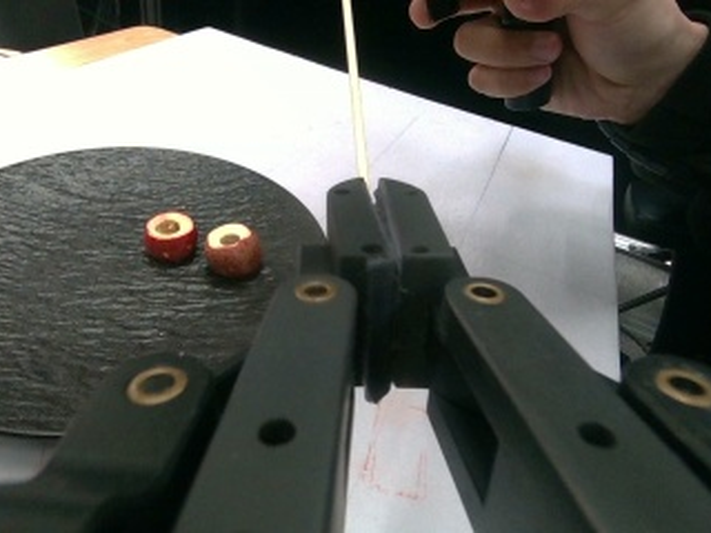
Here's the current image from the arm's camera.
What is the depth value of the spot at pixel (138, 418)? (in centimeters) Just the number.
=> 5.5
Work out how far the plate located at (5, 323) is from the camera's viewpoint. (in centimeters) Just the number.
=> 20.5
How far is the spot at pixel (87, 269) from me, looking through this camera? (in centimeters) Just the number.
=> 24.2
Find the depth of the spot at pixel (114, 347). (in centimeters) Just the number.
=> 20.8
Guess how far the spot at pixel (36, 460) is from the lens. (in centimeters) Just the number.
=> 17.8
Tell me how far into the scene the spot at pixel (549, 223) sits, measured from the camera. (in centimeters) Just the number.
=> 38.3
